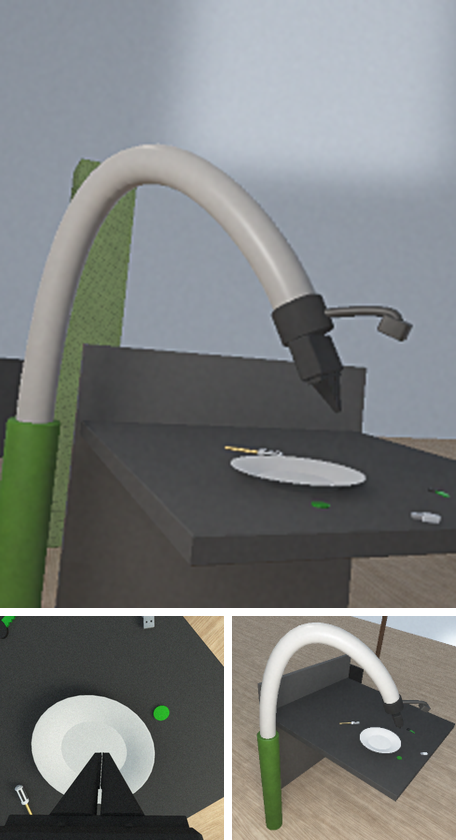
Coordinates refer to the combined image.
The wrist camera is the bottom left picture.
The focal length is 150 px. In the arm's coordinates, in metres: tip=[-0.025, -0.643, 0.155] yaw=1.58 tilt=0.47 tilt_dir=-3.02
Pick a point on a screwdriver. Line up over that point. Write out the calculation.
Screwdriver: pixel (22, 797)
Where the gripper would land: (111, 718)
Offset right in the picture ≈ -0.164 m
Offset up in the picture ≈ -0.155 m
Picture right, in the arm's axes = (cos(yaw), sin(yaw)) = (cos(1.58), sin(1.58)) = (-0.009, 1.000)
Picture up, in the arm's axes = (-sin(yaw), cos(yaw)) = (-1.000, -0.009)
Move = offset right * picture right + offset up * picture up = -0.164 * (-0.009, 1.000) + (-0.155) * (-1.000, -0.009) = (0.156, -0.163) m
Goal = tip + move = (-0.025, -0.643) + (0.156, -0.163) = (0.131, -0.806) m
Distance to move = sqrt(0.156^2 + (-0.163)^2) = 0.226 m
Lined up already (within 0.02 m)? 0.226 >= 0.02, so no
